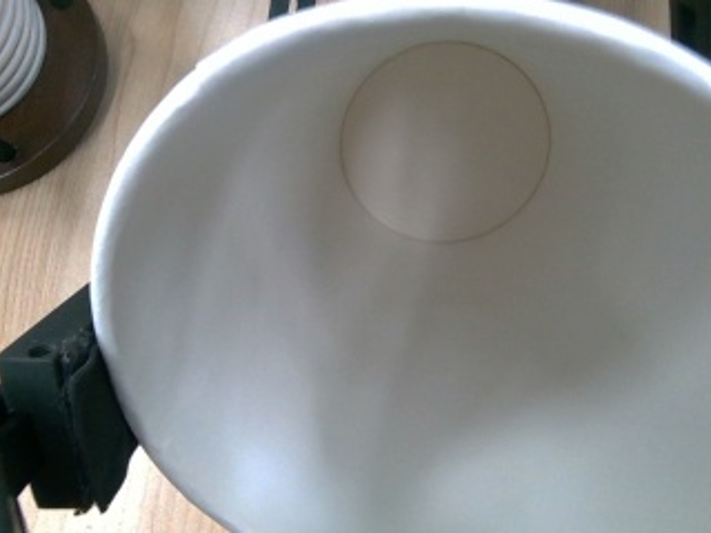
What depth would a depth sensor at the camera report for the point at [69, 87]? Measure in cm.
17.9 centimetres.
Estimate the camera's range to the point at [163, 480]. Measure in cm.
16.9 centimetres.
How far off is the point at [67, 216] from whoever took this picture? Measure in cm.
18.1 centimetres.
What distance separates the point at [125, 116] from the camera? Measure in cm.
19.0 centimetres.
